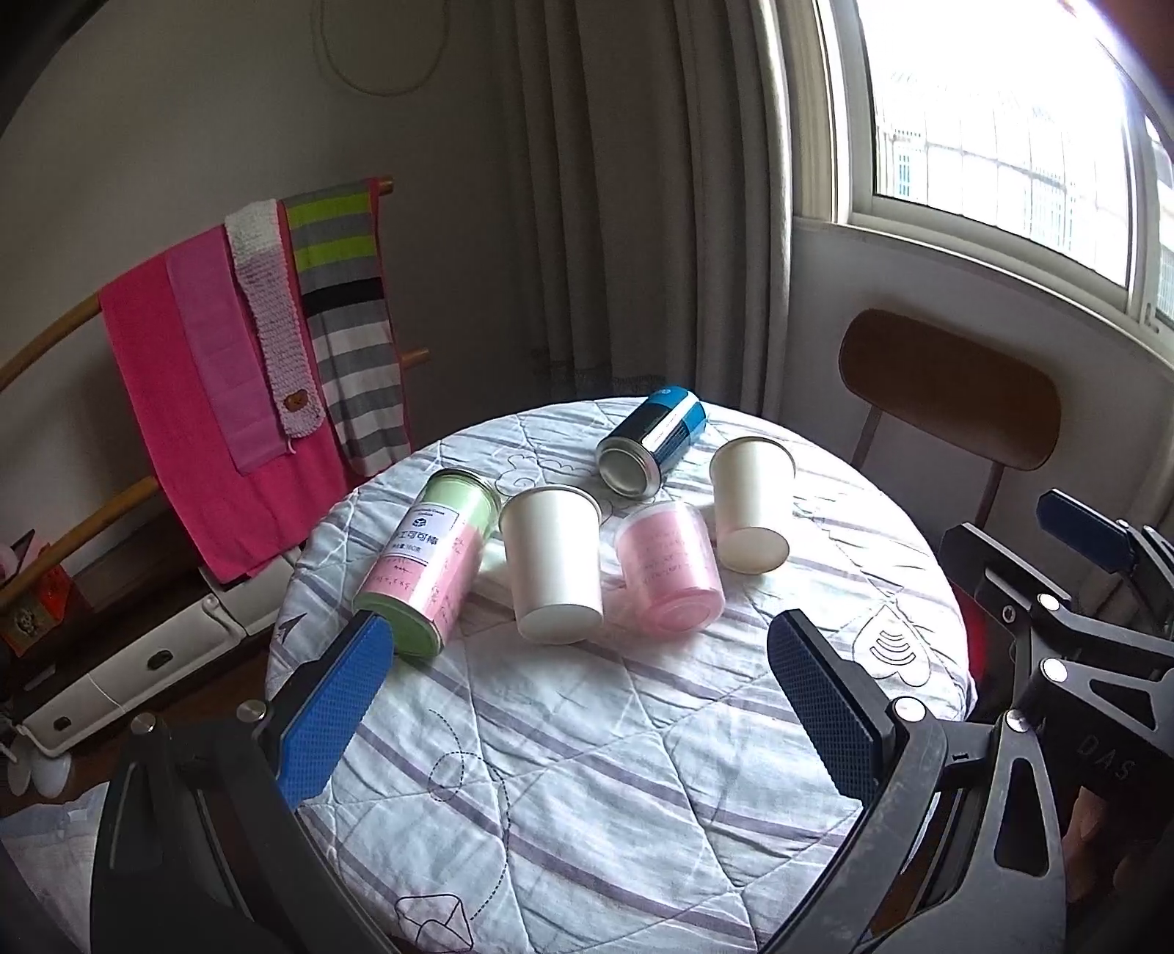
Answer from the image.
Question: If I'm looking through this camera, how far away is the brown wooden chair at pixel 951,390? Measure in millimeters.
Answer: around 549 millimeters

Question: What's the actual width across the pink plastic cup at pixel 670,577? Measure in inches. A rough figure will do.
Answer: around 2 inches

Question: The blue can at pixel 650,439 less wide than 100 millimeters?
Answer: yes

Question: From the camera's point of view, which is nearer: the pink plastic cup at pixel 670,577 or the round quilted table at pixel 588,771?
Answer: the round quilted table

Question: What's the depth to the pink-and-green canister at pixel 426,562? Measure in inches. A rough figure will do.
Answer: around 10 inches

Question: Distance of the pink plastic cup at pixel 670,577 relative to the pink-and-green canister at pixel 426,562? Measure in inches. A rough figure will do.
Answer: around 6 inches

